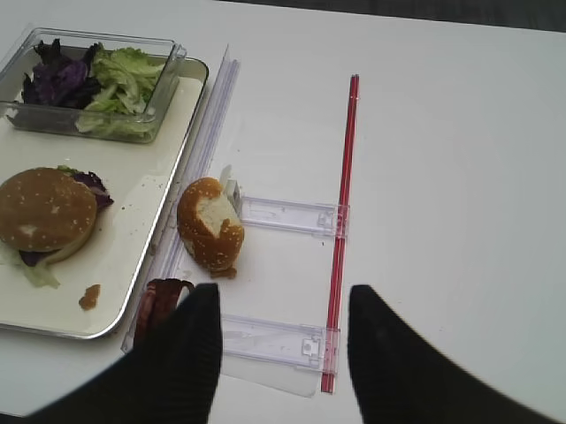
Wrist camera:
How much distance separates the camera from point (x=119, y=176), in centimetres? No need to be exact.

48 centimetres

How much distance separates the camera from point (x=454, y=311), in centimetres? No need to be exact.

41 centimetres

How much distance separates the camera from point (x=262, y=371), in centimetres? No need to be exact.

37 centimetres

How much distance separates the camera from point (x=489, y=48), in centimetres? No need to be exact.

62 centimetres

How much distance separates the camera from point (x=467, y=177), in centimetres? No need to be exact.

49 centimetres

